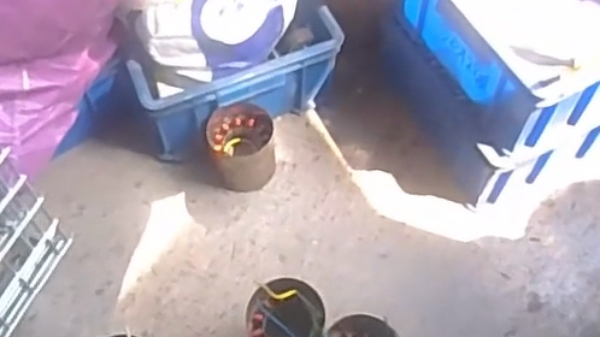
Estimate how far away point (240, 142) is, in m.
1.006
